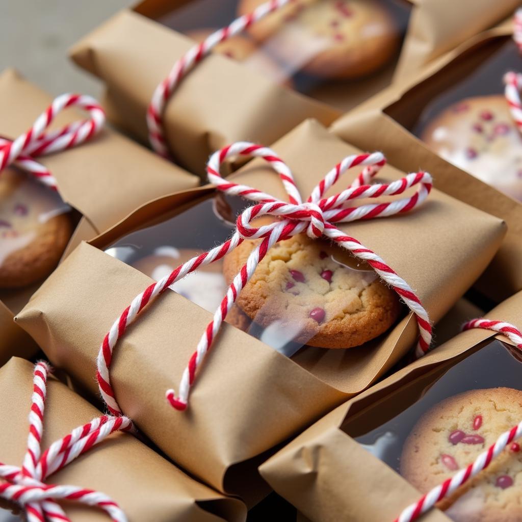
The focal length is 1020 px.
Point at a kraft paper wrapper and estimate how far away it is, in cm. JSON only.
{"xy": [239, 361], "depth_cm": 33.1}
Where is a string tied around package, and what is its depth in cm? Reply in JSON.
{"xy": [274, 233], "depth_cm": 34.8}
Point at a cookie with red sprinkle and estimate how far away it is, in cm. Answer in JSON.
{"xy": [314, 293], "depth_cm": 35.6}
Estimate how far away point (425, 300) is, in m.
0.353
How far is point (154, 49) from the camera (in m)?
0.432
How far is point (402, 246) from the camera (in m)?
0.357
